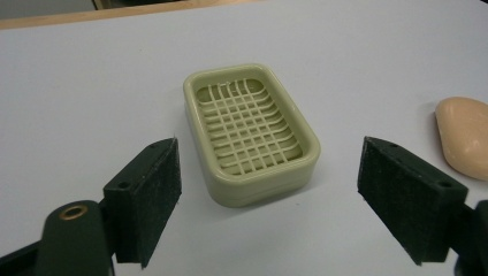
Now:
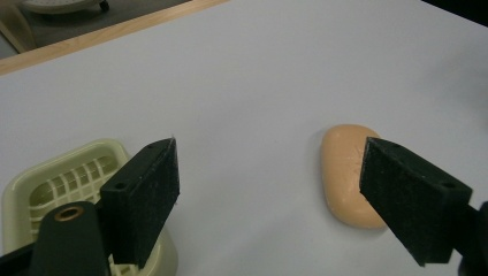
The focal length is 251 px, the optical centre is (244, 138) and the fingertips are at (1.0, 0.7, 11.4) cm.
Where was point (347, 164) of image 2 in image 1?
[469, 123]
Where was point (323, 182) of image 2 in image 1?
[442, 137]
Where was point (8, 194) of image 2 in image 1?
[186, 88]
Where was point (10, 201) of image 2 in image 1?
[189, 93]
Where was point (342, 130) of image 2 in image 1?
[456, 100]
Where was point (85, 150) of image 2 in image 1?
[242, 68]
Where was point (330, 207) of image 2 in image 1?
[448, 157]
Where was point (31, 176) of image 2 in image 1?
[200, 78]
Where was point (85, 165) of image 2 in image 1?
[236, 81]
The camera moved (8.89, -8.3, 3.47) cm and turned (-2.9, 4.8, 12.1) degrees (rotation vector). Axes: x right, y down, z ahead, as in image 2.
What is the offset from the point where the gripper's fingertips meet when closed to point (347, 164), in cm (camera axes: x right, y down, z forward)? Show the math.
In image 1: (469, 123)
Lens distortion: small
With the camera's turn undone = (469, 123) rotated by (2.9, -4.8, -12.1) degrees = (427, 70)
Parallax in y = 70 - 164 = -94 px
Pixels from centre = 70 - 138 = -68 px
Depth = (focal length * move down - pixels from centre * move ahead) / parallax = (251 * (-8.3) - (-68) * 3.47) / (-94) = (-2083.3 - (-235.96)) / (-94) = -1847.34 / (-94) = 19.7 cm
Right of the camera ≈ 8.2 cm
Down from the camera ≈ 2.1 cm
From the fingertips = (right, down, depth) - fingertips = (8.2, 2.1, 19.7) - (1.0, 0.7, 11.4) = (7.2, 1.4, 8.3) cm
Between the fingers? no
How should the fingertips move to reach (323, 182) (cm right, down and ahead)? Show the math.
In image 1: (442, 137)
Lens distortion: small
With the camera's turn undone = (442, 137) rotated by (2.9, -4.8, -12.1) degrees = (405, 88)
Parallax in y = 88 - 182 = -94 px
Pixels from centre = 88 - 138 = -50 px
Depth = (focal length * move down - pixels from centre * move ahead) / parallax = (251 * (-8.3) - (-50) * 3.47) / (-94) = (-2083.3 - (-173.5)) / (-94) = -1909.8 / (-94) = 20.3 cm
Right of the camera = (x - centre x) * depth / focal length = (323 - 244) * 20.3 / 251 = 6.4 cm
Down from the camera = (y - centre y) * depth / focal length = (182 - 138) * 20.3 / 251 = 3.6 cm
From the fingertips = (right, down, depth) - fingertips = (6.4, 3.6, 20.3) - (1.0, 0.7, 11.4) = (5.4, 2.9, 8.9) cm
Between the fingers? no
